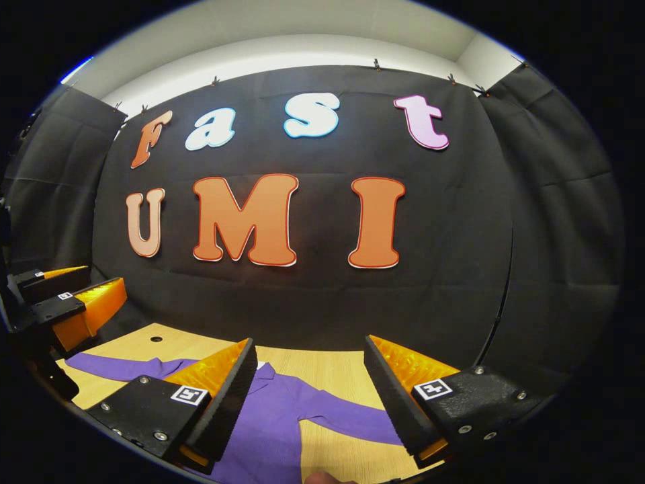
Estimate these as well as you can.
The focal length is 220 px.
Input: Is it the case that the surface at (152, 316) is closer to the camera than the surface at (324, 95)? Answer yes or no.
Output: No.
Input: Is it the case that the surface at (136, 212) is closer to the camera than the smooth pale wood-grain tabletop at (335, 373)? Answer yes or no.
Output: No.
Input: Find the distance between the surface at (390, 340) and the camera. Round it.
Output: 27 inches.
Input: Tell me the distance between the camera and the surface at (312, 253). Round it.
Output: 25 inches.
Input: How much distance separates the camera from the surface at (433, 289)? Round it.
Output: 25 inches.
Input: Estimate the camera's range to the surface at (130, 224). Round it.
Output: 26 inches.
